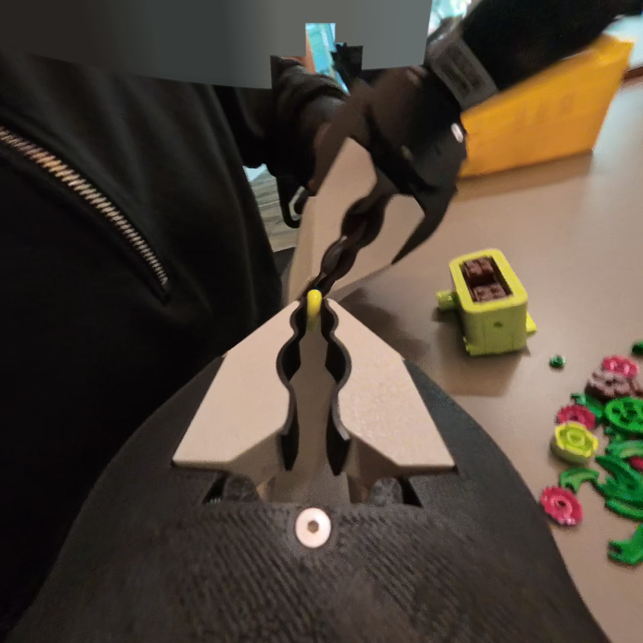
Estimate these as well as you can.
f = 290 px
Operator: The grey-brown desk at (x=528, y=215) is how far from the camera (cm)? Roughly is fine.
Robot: That's 32 centimeters.
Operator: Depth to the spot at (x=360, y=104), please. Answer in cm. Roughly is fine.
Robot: Approximately 16 centimeters.
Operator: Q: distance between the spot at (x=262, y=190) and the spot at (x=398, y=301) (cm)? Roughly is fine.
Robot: Roughly 350 centimeters in a straight line.
